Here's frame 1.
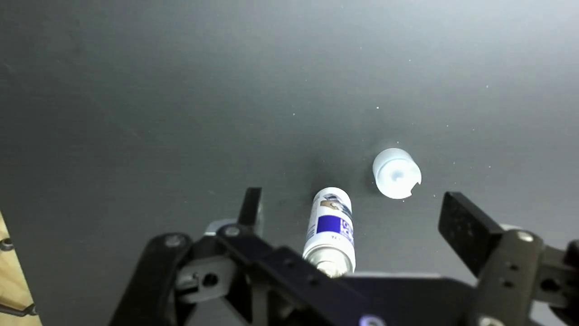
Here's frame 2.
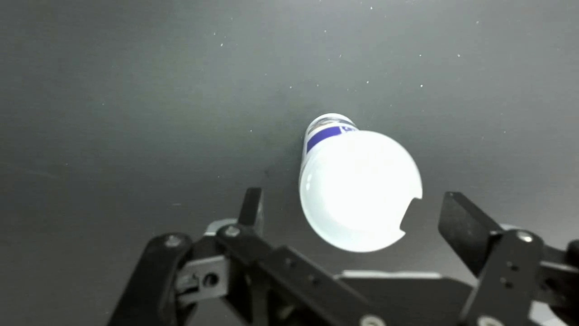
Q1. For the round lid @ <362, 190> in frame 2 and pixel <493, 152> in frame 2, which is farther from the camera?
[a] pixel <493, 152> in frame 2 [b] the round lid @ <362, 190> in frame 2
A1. a

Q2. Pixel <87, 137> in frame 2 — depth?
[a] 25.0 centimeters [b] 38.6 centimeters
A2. b

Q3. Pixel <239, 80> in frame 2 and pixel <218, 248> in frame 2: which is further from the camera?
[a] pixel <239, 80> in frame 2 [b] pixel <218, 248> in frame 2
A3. a

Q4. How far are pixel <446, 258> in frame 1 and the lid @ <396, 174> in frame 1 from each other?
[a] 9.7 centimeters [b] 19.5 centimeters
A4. b

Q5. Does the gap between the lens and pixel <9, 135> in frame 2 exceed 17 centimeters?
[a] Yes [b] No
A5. a

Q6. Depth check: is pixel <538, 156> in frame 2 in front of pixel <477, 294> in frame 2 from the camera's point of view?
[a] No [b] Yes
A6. a

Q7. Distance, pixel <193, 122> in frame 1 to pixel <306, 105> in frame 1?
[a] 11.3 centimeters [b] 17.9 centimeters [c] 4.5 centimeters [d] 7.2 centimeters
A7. b

